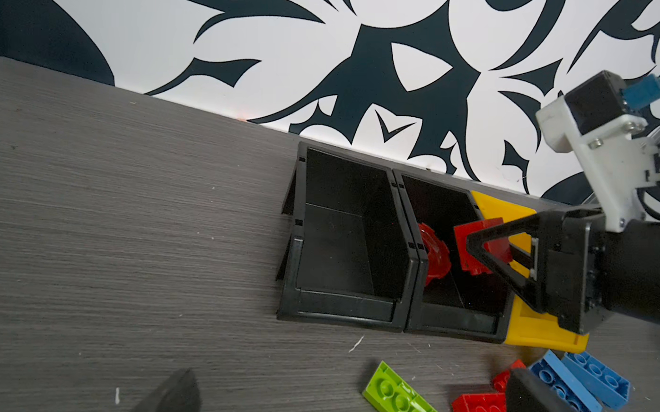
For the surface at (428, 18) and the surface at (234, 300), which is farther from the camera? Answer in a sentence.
Of the surface at (428, 18) and the surface at (234, 300), the one sitting further away is the surface at (428, 18).
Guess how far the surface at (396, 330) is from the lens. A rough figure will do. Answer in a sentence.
The range from the camera to the surface at (396, 330) is 0.31 m.
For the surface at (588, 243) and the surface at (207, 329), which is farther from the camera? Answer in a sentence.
From the camera's viewpoint, the farther of the surface at (588, 243) and the surface at (207, 329) is the surface at (207, 329).
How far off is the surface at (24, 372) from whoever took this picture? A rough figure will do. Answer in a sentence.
The picture puts the surface at (24, 372) at a depth of 0.22 m.
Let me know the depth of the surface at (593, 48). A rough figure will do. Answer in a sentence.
In camera coordinates, the surface at (593, 48) has a depth of 0.54 m.
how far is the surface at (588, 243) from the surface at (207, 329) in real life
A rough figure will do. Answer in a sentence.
In the real scene, the surface at (207, 329) and the surface at (588, 243) are separated by 0.28 m, point to point.
